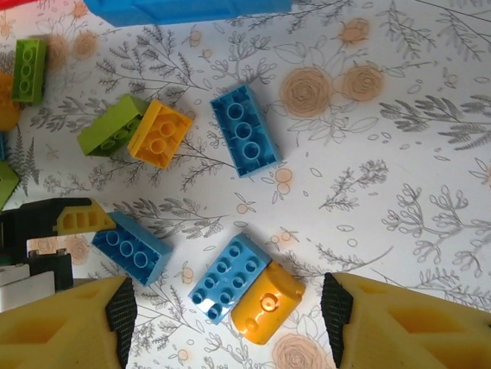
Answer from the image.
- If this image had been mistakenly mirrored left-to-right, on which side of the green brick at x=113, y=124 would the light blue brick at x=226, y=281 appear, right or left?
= left
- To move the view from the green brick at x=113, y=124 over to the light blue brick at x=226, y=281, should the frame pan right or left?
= right
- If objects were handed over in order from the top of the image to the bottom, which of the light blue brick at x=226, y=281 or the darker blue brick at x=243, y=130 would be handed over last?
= the light blue brick
